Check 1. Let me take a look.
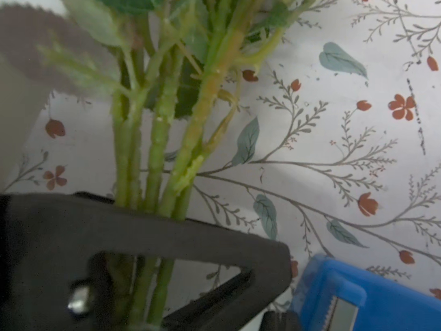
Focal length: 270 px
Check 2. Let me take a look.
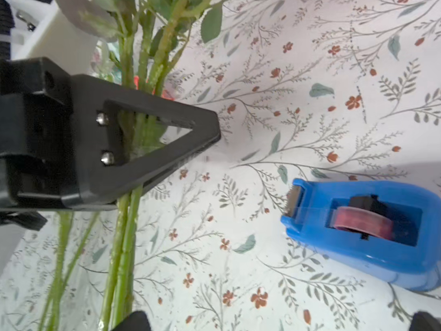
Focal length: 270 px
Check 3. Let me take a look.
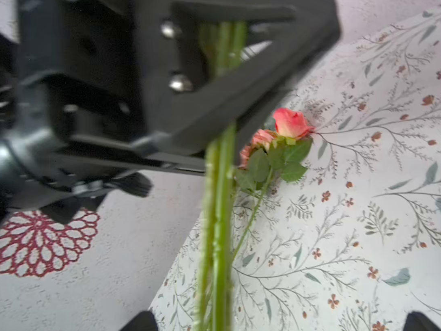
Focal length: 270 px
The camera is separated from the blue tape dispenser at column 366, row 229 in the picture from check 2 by 15.4 centimeters.
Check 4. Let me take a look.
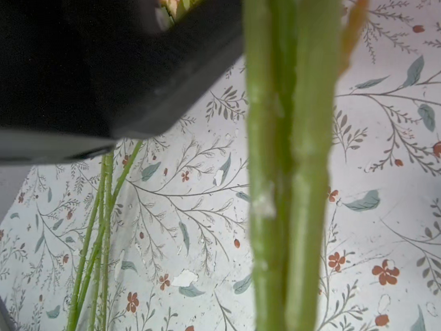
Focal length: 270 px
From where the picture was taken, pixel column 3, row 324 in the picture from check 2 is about 52.7 centimeters away.
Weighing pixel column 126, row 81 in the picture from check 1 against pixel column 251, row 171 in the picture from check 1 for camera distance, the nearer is pixel column 126, row 81 in the picture from check 1.
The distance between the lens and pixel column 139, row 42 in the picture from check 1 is 9.4 centimeters.
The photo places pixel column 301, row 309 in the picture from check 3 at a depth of 31.2 centimeters.
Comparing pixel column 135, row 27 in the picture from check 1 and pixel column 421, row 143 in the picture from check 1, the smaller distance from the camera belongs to pixel column 135, row 27 in the picture from check 1.
